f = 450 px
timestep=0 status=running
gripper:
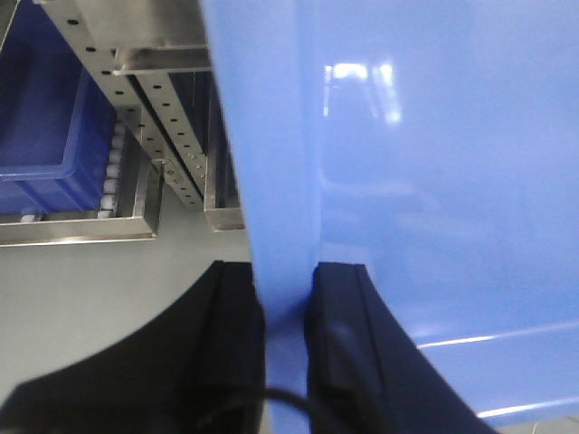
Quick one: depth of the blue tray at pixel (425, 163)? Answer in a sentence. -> The blue tray at pixel (425, 163) is at a depth of 16.1cm.
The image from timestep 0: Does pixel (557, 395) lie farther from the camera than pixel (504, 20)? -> yes
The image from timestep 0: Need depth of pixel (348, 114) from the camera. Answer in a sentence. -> The depth of pixel (348, 114) is 14.8cm.
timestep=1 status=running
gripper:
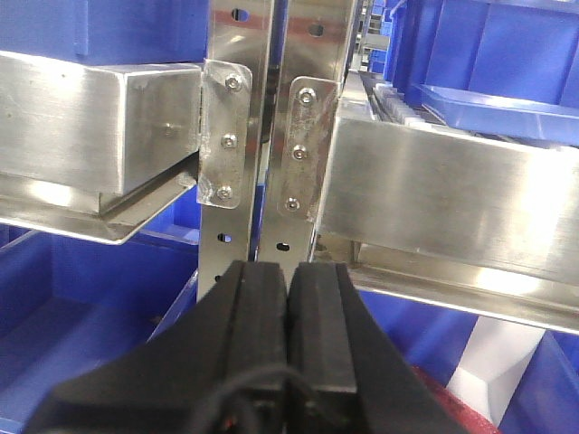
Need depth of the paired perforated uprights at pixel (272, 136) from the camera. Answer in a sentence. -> The scene depth at the paired perforated uprights at pixel (272, 136) is 36.0cm.
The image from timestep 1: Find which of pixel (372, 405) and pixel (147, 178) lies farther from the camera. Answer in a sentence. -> Measured from the camera, the farther of pixel (372, 405) and pixel (147, 178) is pixel (147, 178).
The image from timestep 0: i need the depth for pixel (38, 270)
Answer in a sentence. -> Pixel (38, 270) has a depth from the camera of 111.4cm.
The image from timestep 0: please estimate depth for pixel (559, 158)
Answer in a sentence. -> The z-distance from the camera to pixel (559, 158) is 16.4cm.
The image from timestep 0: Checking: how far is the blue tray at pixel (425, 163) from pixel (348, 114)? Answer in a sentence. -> The actual distance between the blue tray at pixel (425, 163) and pixel (348, 114) is close to 3.6cm.
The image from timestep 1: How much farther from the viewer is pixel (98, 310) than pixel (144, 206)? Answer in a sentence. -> Relative to the camera, pixel (98, 310) is deeper than pixel (144, 206) by 61.1cm.
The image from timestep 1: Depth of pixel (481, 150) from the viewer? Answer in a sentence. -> Pixel (481, 150) lies at roughly 23.6cm from the camera.
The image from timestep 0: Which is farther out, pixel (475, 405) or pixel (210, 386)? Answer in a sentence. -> Depth comparison of pixel (475, 405) and pixel (210, 386): the farther is pixel (475, 405).
